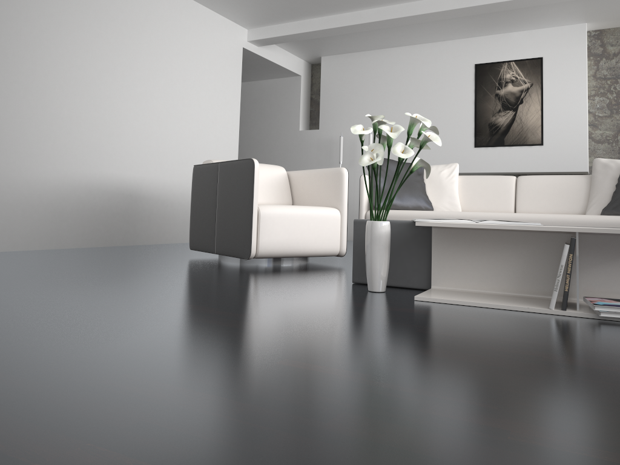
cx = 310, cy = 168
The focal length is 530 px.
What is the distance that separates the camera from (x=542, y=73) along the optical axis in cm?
598

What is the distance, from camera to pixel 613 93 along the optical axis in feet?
19.3

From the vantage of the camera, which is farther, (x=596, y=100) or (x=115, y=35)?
(x=596, y=100)

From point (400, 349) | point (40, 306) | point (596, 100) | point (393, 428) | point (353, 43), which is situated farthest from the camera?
point (353, 43)

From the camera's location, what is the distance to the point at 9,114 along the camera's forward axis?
379 cm

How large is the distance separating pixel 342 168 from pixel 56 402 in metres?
2.84

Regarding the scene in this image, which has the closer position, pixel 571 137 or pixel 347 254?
pixel 347 254

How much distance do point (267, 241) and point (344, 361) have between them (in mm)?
2034

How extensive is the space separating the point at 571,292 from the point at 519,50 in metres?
4.59

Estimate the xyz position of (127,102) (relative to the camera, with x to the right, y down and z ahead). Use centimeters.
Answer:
(-162, -59, 474)

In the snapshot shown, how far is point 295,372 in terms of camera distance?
1.13 m

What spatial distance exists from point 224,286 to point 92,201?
2474 mm

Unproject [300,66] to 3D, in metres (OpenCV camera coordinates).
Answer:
(-0.13, -1.44, 7.49)

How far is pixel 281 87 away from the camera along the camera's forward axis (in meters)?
7.65

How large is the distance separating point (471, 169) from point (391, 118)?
3.96ft

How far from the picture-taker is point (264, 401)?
0.95m

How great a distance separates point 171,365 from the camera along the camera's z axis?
1151mm

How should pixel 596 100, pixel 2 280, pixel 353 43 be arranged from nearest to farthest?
pixel 2 280
pixel 596 100
pixel 353 43

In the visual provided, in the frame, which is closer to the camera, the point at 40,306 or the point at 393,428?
the point at 393,428

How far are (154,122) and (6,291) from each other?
3131 mm

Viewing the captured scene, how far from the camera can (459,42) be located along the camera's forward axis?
6471 millimetres

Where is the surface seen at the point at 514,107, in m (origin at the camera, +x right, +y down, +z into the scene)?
(2.34, -0.70, 6.09)

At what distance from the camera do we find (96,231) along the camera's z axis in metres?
4.43
